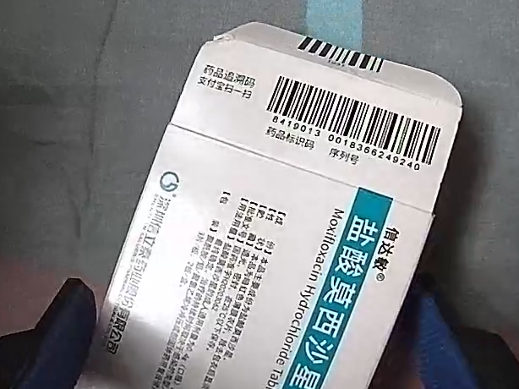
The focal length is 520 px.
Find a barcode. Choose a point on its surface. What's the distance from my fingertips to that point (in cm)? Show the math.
Where the fingertips would meet: pixel (254, 295), depth ≈ 12.9 cm
Barcode: pixel (311, 106), depth ≈ 10.9 cm
Forward = object depth − fingertip depth = 10.9 − 12.9 = -2.0 cm
Right of the fingertips ≈ 1.2 cm
Down from the fingertips ≈ -4.6 cm
Total distance = √(forward² + right² + down²) = √((-2.0)² + 1.2² + (-4.6)²) = 5.2 cm
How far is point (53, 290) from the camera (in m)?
0.139
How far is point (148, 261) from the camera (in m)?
0.110
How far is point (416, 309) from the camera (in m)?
0.108
